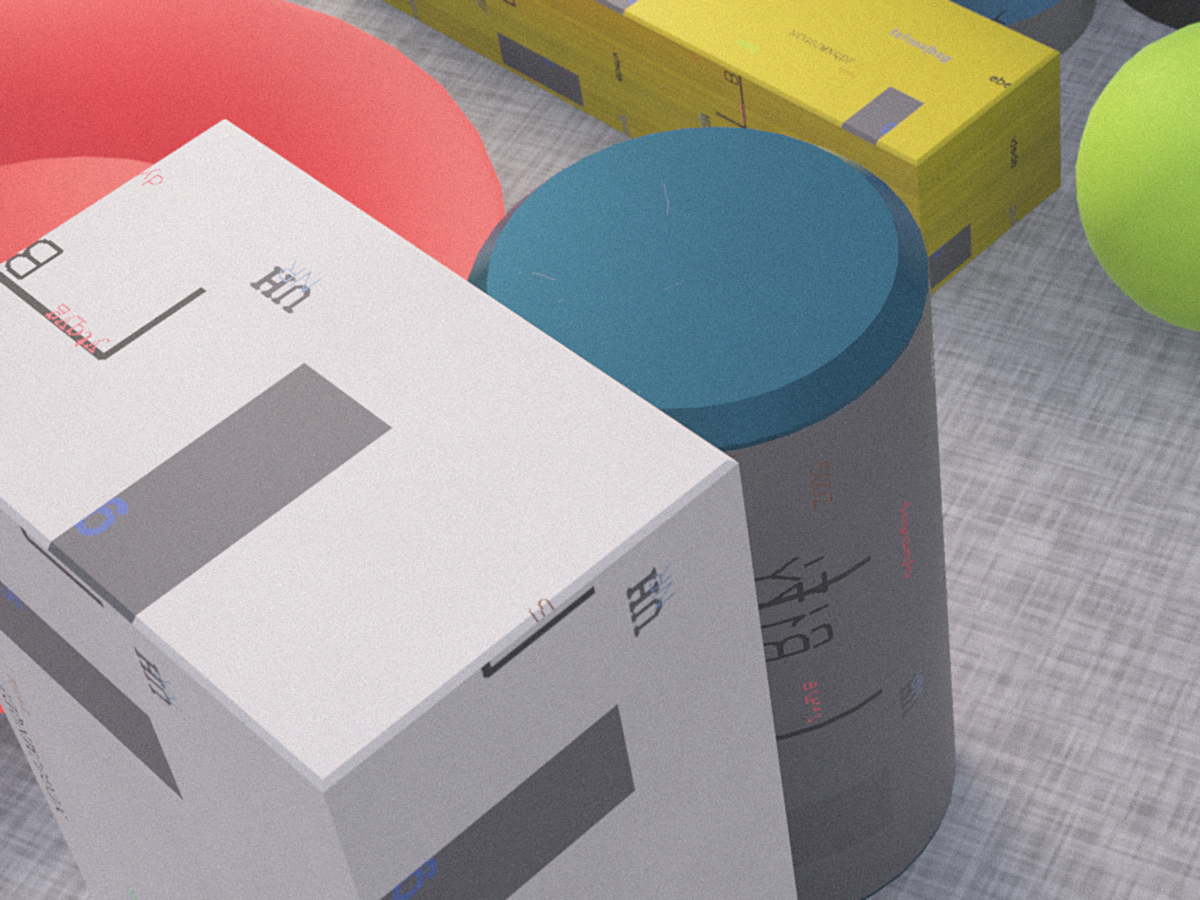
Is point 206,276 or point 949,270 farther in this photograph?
point 949,270

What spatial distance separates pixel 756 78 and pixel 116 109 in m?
0.157

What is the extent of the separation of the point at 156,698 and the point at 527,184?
0.288m

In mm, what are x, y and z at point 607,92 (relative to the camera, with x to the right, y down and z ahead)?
(2, -78, 577)

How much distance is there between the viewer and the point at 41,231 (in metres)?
0.580

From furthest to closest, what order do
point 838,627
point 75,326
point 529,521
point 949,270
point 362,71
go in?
1. point 362,71
2. point 949,270
3. point 838,627
4. point 75,326
5. point 529,521

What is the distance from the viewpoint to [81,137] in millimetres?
598

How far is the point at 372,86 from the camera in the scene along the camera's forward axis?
58.2 centimetres

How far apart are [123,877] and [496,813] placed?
10.5 centimetres

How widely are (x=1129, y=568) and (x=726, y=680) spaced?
181 millimetres

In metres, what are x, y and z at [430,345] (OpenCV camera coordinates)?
(-0.020, -0.012, 0.315)

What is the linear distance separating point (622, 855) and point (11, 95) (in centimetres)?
34.2

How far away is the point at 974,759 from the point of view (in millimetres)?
455

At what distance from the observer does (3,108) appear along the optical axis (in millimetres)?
604

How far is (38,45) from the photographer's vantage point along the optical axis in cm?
61.2

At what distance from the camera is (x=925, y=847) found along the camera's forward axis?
17.27 inches

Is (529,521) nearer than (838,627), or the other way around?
(529,521)

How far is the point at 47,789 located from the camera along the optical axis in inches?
15.24

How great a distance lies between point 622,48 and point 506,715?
296 millimetres

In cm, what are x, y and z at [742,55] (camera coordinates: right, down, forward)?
(2.9, -8.0, 53.7)

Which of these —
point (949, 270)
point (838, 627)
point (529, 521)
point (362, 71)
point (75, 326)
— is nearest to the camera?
point (529, 521)

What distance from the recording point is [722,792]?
1.084 feet
